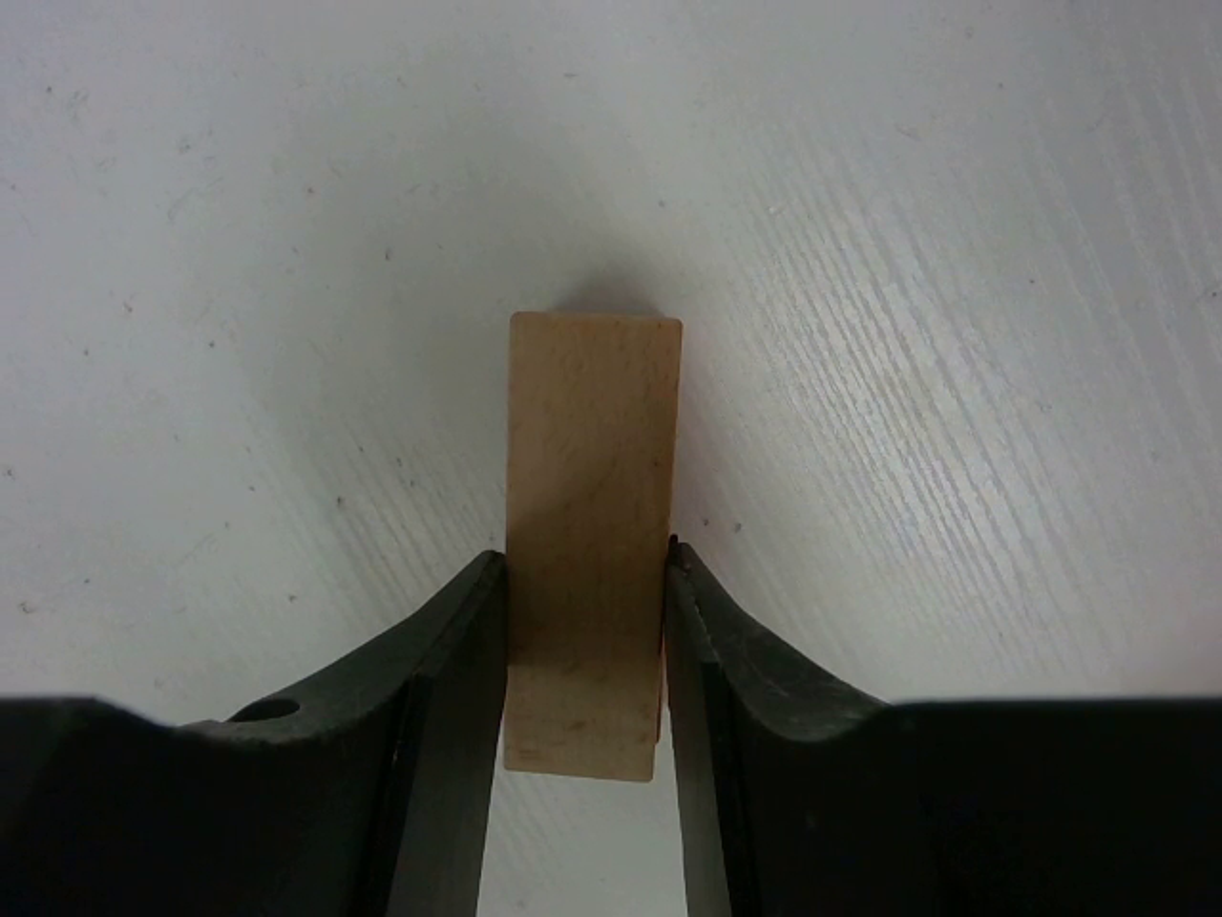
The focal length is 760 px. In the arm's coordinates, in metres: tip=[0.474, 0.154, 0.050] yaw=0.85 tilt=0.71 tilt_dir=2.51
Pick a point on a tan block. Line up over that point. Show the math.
Tan block: pixel (592, 478)
Going straight down, the gripper lands at: (588, 561)
Offset right in the image ~ 0.003 m
Offset up in the image ~ 0.018 m
Image right, in the arm's axes = (cos(yaw), sin(yaw)) = (cos(0.85), sin(0.85)) = (0.660, 0.751)
Image up, in the arm's axes = (-sin(yaw), cos(yaw)) = (-0.751, 0.660)
Move = offset right * image right + offset up * image up = 0.003 * (0.660, 0.751) + 0.018 * (-0.751, 0.660) = (-0.012, 0.014) m
Target = tip + move = (0.474, 0.154) + (-0.012, 0.014) = (0.462, 0.168) m
Distance to move = sqrt((-0.012)**2 + 0.014**2) = 0.018 m
Lined up to begin with (within 0.02 m)? 0.018 < 0.02, so yes
